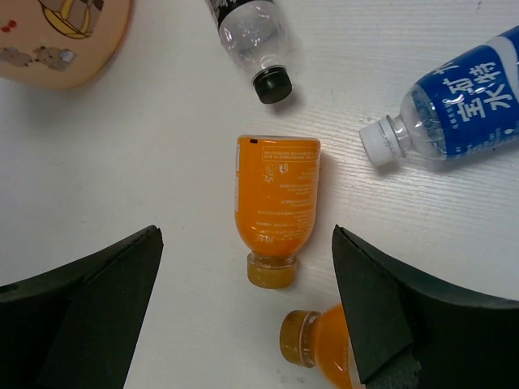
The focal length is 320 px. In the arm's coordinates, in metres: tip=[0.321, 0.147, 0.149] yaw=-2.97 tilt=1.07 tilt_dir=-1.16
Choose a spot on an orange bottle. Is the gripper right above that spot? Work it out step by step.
Orange bottle: at (276, 168)
Spot straight below the gripper: (300, 237)
Error right in the image ~ -0.008 m
Error up in the image ~ 0.046 m
Image right, in the arm's axes = (cos(yaw), sin(yaw)) = (cos(-2.97), sin(-2.97)) = (-0.985, -0.171)
Image up, in the arm's axes = (-sin(yaw), cos(yaw)) = (0.171, -0.985)
Move = error right * image right + error up * image up = -0.008 * (-0.985, -0.171) + 0.046 * (0.171, -0.985) = (0.016, -0.044) m
New position = tip + move = (0.321, 0.147) + (0.016, -0.044) = (0.337, 0.103) m
Distance to move = sqrt(0.016**2 + (-0.044)**2) = 0.047 m
Lined up (within 0.02 m)? 0.047 >= 0.02, so no
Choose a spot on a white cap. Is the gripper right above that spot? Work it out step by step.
White cap: at (379, 139)
Spot straight below the gripper: (300, 237)
Error right in the image ~ 0.057 m
Error up in the image ~ 0.066 m
Image right, in the arm's axes = (cos(yaw), sin(yaw)) = (cos(-2.97), sin(-2.97)) = (-0.985, -0.171)
Image up, in the arm's axes = (-sin(yaw), cos(yaw)) = (0.171, -0.985)
Move = error right * image right + error up * image up = 0.057 * (-0.985, -0.171) + 0.066 * (0.171, -0.985) = (-0.045, -0.075) m
New position = tip + move = (0.321, 0.147) + (-0.045, -0.075) = (0.276, 0.072) m
Distance to move = sqrt((-0.045)**2 + (-0.075)**2) = 0.087 m
Lined up (within 0.02 m)? 0.087 >= 0.02, so no
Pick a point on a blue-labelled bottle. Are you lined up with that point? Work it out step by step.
Blue-labelled bottle: at (460, 111)
Spot straight below the gripper: (300, 237)
Error right in the image ~ 0.103 m
Error up in the image ~ 0.072 m
Image right, in the arm's axes = (cos(yaw), sin(yaw)) = (cos(-2.97), sin(-2.97)) = (-0.985, -0.171)
Image up, in the arm's axes = (-sin(yaw), cos(yaw)) = (0.171, -0.985)
Move = error right * image right + error up * image up = 0.103 * (-0.985, -0.171) + 0.072 * (0.171, -0.985) = (-0.089, -0.089) m
New position = tip + move = (0.321, 0.147) + (-0.089, -0.089) = (0.232, 0.058) m
Distance to move = sqrt((-0.089)**2 + (-0.089)**2) = 0.126 m
Lined up (within 0.02 m)? 0.126 >= 0.02, so no
